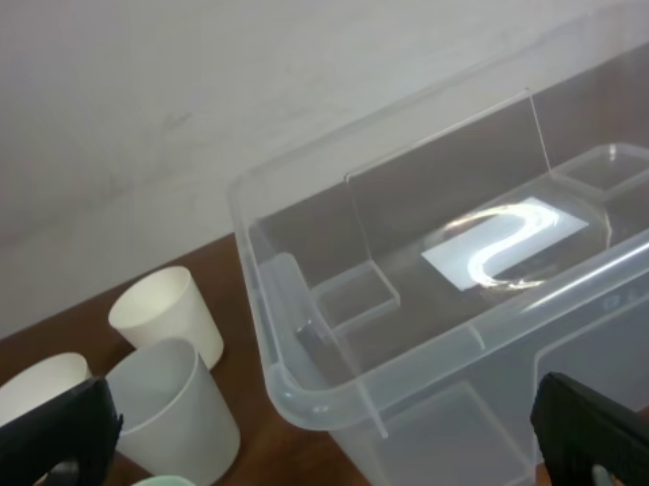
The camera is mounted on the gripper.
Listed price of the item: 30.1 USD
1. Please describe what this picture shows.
A gripper's dark fingers frame a brown surface holding several pale cups and a large transparent bin, with a whitish wall behind them.
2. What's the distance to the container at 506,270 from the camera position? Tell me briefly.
It's roughly 35.4 centimeters from the lens.
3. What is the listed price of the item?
The listed price of the item is 30.1 USD.
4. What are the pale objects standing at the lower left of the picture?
Cups
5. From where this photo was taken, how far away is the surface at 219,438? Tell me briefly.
Roughly 28.8 centimeters from the viewpoint.
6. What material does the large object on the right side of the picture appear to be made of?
Clear plastic
